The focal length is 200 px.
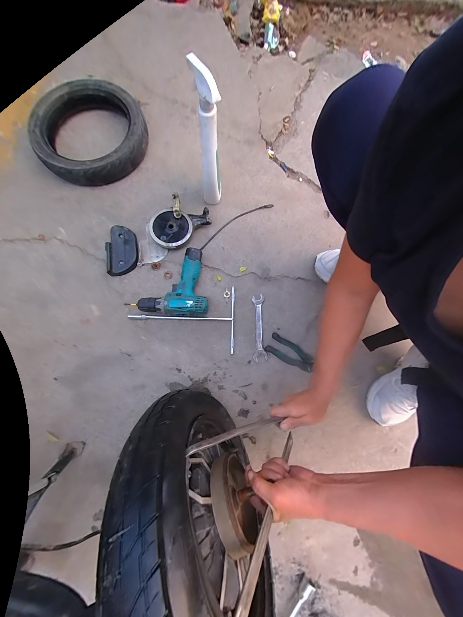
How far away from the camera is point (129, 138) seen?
1.916ft

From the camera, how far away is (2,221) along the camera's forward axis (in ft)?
1.911

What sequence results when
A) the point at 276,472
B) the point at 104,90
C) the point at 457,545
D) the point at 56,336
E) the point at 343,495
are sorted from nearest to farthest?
the point at 457,545 → the point at 343,495 → the point at 276,472 → the point at 56,336 → the point at 104,90

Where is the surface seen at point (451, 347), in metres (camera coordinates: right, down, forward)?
(0.202, 0.036, 0.188)

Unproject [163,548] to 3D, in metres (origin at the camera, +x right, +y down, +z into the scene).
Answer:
(-0.065, 0.227, 0.193)

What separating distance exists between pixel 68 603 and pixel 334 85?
1.622m

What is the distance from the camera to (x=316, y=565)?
0.480m

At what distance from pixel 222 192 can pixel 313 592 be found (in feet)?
3.467

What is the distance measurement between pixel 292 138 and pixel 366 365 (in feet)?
2.688

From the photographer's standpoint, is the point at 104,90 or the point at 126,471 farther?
the point at 104,90

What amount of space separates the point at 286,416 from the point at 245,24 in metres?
1.698

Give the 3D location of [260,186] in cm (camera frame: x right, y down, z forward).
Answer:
(9.7, -40.6, 67.6)

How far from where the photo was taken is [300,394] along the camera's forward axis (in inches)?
16.87

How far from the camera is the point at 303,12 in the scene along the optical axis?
99.5 centimetres

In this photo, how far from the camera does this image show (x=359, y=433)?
0.548 meters

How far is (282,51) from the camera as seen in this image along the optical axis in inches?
37.69

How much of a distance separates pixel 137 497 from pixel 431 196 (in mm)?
392

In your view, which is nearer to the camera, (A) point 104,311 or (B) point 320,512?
(B) point 320,512

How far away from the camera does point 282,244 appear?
2.103 feet

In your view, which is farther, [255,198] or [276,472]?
[255,198]

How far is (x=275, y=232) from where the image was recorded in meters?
0.651

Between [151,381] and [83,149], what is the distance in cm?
75.9

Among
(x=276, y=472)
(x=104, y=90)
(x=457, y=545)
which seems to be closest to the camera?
(x=457, y=545)
